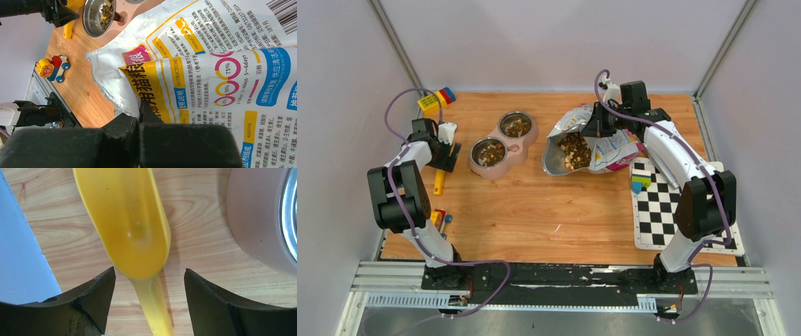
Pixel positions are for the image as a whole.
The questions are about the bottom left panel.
> The yellow scoop at <129, 227> right of the gripper? Yes or no?
no
> Guess how far the yellow scoop at <129, 227> is from the lens. No need to be exact. Don't use digits.
twelve centimetres
